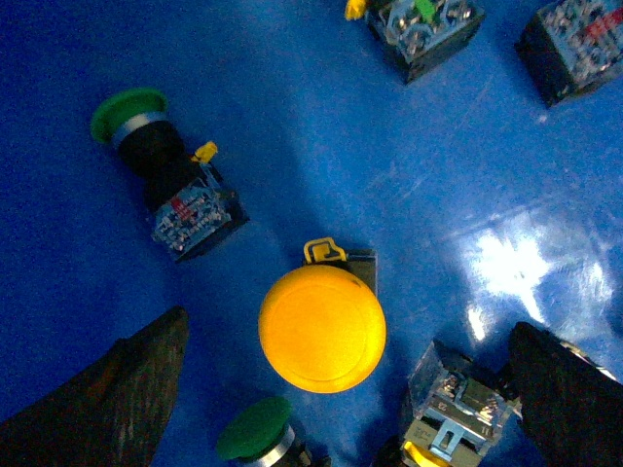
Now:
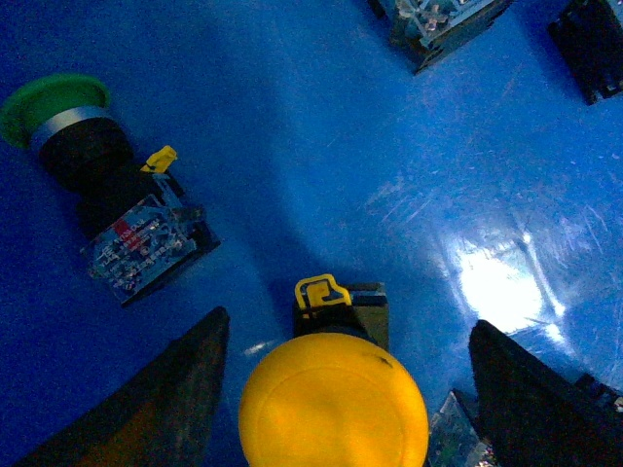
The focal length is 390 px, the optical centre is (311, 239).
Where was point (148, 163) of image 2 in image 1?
[196, 155]
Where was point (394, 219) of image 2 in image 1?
[388, 200]
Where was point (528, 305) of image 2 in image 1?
[499, 273]
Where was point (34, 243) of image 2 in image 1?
[107, 218]
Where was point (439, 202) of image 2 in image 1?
[424, 187]
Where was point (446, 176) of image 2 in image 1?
[430, 166]
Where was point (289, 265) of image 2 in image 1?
[303, 236]
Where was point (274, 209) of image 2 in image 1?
[292, 192]
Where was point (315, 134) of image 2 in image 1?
[326, 133]
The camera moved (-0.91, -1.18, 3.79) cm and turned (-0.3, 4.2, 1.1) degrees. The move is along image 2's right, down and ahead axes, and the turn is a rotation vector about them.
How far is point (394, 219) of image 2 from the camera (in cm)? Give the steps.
In image 1: (388, 200)
Lens distortion: small
Without the rotation = (388, 200) rotated by (0.3, -4.2, -1.1) degrees = (358, 197)
Disparity in x = 358 - 394 = -36 px
Pixels from centre = 358 - 311 = 47 px
Depth = (focal length * move right - pixels from centre * move ahead) / disparity = (390 * (-0.91) - 47 * 3.79) / (-36) = (-354.9 - 178.13) / (-36) = -533.03 / (-36) = 14.8 cm
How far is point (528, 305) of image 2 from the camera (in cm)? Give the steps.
In image 1: (499, 273)
Lens distortion: small
Without the rotation = (499, 273) rotated by (0.3, -4.2, -1.1) degrees = (465, 267)
Disparity in x = 465 - 528 = -63 px
Pixels from centre = 465 - 311 = 154 px
Depth = (focal length * move right - pixels from centre * move ahead) / disparity = (390 * (-0.91) - 154 * 3.79) / (-63) = (-354.9 - 583.66) / (-63) = -938.56 / (-63) = 14.9 cm
